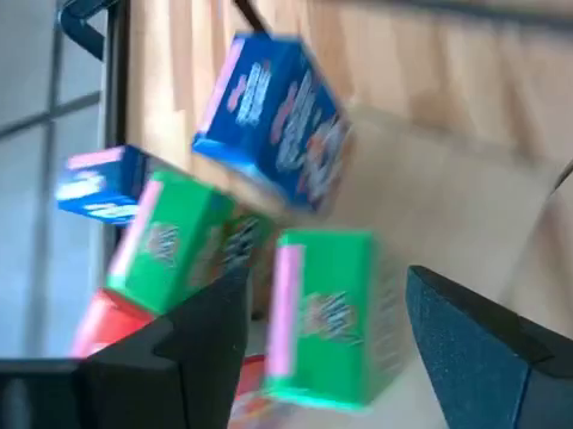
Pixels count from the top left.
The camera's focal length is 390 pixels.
1. Does the green boxes at (327, 315) sit beyond the 110 millimetres mark from the camera? True or false?
true
2. If I'm looking through this camera, how far away is the point at (351, 402)? No need to be exact. Say it as you would aloud.
one hundred forty-eight millimetres
3. The blue box at (275, 113) is less than 100 millimetres from camera, true? True or false?
false
4. Report the point-to-point distance between the green boxes at (327, 315) and the point at (36, 66). No need to be exact. Say it as you would aloud.
two thousand six hundred thirty-six millimetres
5. Tell me how far into the scene the point at (322, 69) sits, measured from the camera. No need to be exact. Say it as you would aloud.
three hundred eighty-five millimetres
6. Give the depth of the point at (110, 210) relative to the camera. No need to be exact. Say it as you would aloud.
three hundred eleven millimetres
